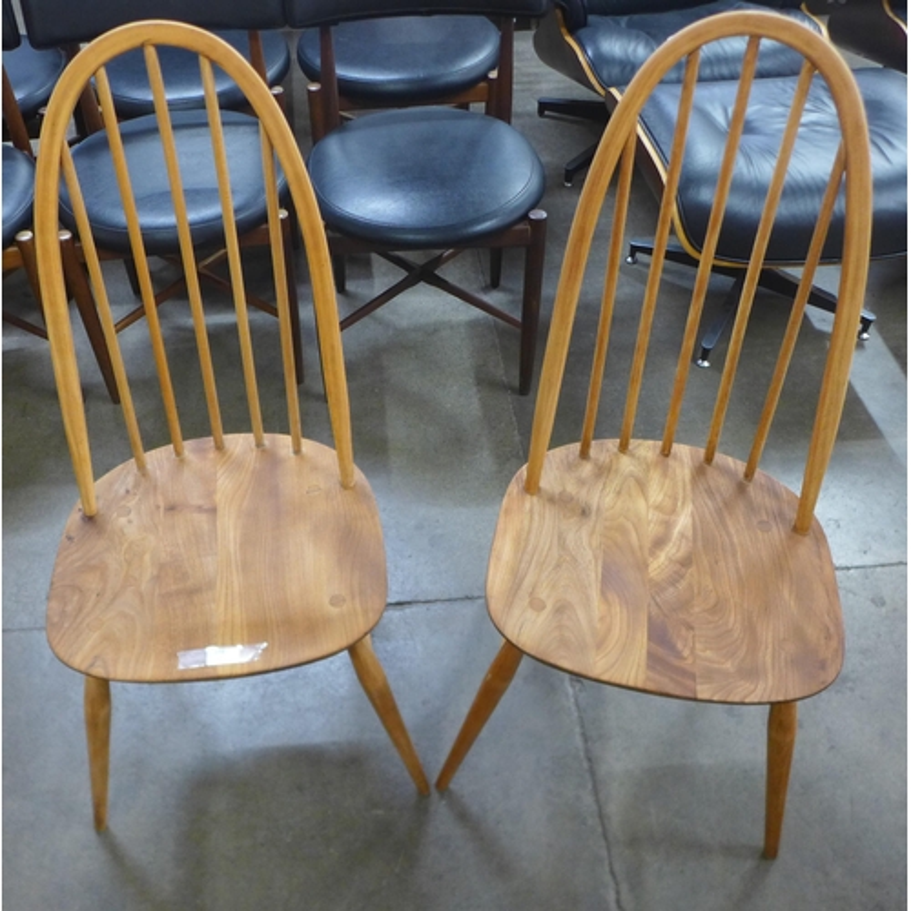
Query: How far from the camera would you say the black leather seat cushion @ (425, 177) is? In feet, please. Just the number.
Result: 7.5
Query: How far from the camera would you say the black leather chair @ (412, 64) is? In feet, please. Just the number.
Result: 8.6
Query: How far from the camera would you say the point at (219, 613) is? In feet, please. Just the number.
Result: 5.4
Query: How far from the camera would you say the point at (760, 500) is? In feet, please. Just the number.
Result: 5.8
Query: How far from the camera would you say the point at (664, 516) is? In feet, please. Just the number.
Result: 5.7
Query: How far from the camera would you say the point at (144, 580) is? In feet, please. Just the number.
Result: 5.5
